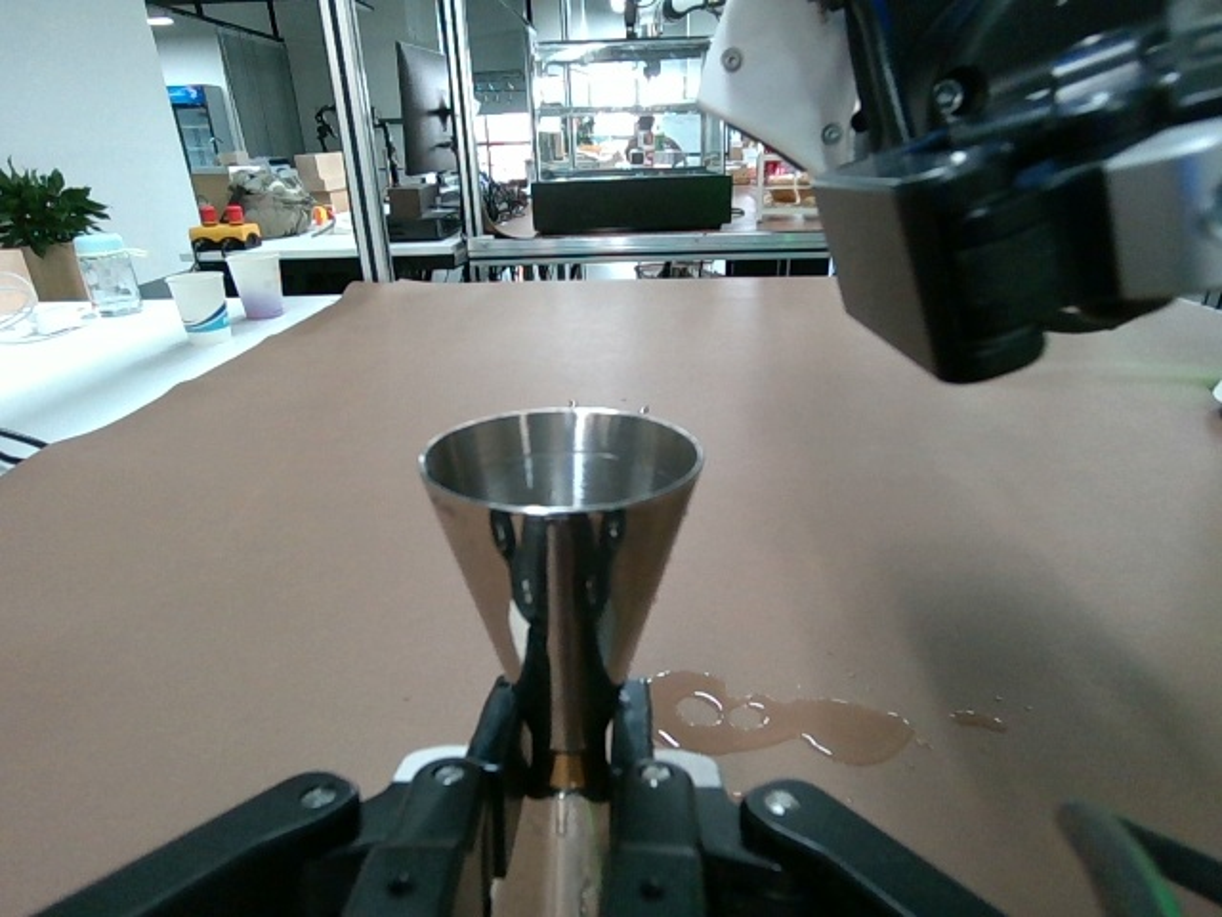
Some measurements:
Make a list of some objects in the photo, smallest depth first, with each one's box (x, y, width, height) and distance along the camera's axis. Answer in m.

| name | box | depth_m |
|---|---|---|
| white paper cup | [166, 271, 65, 75] | 0.949 |
| white paper cup | [225, 250, 59, 69] | 1.083 |
| cardboard box | [0, 248, 32, 67] | 1.212 |

